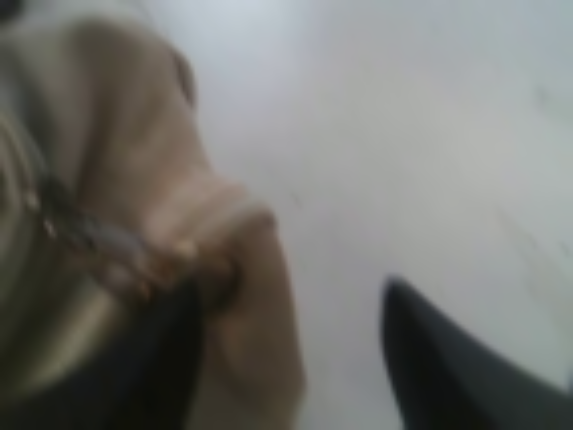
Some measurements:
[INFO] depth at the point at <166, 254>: 0.12 m.
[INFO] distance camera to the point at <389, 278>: 0.23 m.
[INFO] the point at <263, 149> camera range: 0.28 m.
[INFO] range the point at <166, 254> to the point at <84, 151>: 0.04 m.
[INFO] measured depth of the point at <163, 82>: 0.14 m.
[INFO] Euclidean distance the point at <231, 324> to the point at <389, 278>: 0.12 m.
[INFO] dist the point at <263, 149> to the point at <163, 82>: 0.14 m.
